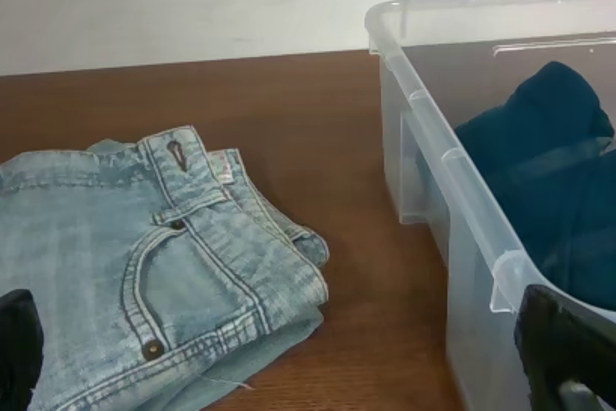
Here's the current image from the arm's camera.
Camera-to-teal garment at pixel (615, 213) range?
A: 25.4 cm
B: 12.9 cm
A
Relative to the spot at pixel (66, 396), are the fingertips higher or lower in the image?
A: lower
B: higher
B
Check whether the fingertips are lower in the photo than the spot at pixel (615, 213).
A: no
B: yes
B
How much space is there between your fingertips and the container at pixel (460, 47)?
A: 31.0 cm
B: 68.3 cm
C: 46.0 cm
A
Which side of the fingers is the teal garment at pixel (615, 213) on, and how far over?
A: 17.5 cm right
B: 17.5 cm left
A
